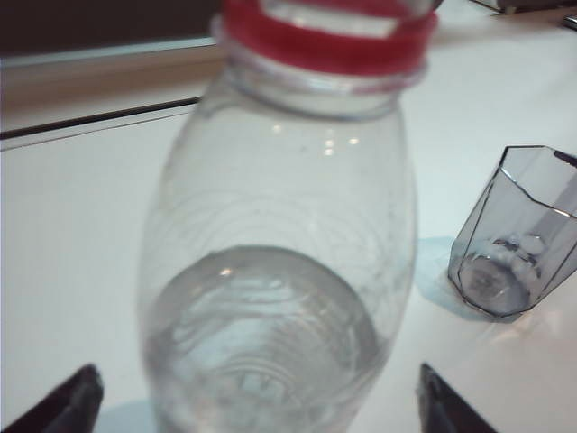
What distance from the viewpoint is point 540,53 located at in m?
0.794

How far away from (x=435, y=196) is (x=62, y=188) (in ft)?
1.072

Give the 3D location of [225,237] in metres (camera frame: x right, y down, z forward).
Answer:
(-0.054, 0.015, 0.315)

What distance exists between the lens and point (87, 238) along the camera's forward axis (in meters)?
0.293

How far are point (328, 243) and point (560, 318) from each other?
0.178 metres

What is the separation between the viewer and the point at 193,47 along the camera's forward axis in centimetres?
56.2

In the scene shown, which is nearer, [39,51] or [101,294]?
[101,294]

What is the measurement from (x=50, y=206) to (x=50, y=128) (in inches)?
4.41

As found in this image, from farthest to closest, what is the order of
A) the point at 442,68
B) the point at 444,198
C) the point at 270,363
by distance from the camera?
the point at 442,68 → the point at 444,198 → the point at 270,363

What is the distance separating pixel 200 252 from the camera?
30.0cm

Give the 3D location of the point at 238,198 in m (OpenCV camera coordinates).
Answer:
(-0.050, -0.016, 0.352)

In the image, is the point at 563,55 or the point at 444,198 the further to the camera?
the point at 563,55

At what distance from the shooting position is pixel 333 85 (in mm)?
516

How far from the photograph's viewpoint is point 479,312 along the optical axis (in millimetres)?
295

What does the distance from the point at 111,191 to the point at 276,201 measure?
0.441 ft

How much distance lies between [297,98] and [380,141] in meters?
0.115

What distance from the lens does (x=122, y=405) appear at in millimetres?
214

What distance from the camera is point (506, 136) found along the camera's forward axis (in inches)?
20.04

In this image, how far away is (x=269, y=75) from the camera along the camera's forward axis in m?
0.517

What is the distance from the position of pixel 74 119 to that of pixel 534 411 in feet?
1.448

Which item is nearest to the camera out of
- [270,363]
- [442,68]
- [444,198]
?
[270,363]

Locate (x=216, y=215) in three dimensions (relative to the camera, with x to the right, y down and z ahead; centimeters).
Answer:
(-6.5, -0.2, 33.3)
